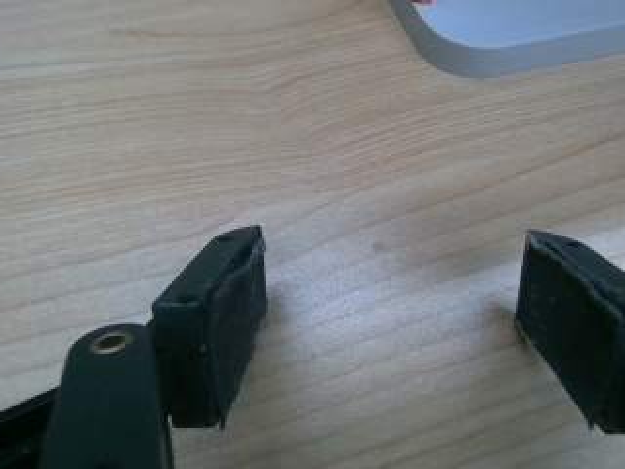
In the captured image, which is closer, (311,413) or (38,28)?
(311,413)

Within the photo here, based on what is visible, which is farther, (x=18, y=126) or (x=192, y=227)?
(x=18, y=126)

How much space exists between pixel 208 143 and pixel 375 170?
54 millimetres

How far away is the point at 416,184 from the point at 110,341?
90 millimetres

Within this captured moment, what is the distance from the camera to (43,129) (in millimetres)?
146

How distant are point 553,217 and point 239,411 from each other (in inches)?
3.89

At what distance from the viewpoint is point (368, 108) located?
0.142 metres

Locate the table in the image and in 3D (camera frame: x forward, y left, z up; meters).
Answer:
(233, 127), at (0.141, 0.025, 0.035)

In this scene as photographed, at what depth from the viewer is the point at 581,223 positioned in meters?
0.115

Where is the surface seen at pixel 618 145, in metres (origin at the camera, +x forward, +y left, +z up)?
(0.127, -0.098, 0.029)

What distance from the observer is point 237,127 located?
14.1cm

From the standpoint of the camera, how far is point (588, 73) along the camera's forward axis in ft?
0.473

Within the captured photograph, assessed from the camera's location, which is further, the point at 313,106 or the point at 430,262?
the point at 313,106

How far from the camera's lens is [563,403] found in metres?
0.092

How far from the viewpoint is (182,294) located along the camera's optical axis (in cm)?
6.9

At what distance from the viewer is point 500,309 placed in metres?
0.104

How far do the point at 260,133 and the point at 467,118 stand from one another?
0.069 m

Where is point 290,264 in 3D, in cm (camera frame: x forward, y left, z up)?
(11.5, 0.6, -0.8)
